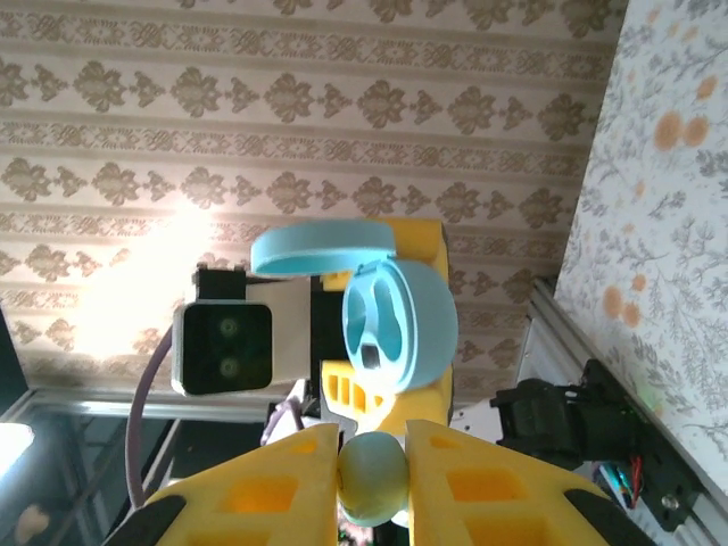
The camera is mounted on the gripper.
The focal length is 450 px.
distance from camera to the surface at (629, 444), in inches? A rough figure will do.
18 inches
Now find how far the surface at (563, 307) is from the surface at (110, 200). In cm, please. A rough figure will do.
73 centimeters
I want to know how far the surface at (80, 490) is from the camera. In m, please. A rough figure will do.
2.71 meters
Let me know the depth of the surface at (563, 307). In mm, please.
670 millimeters
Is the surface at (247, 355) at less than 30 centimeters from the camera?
yes
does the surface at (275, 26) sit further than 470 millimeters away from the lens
yes
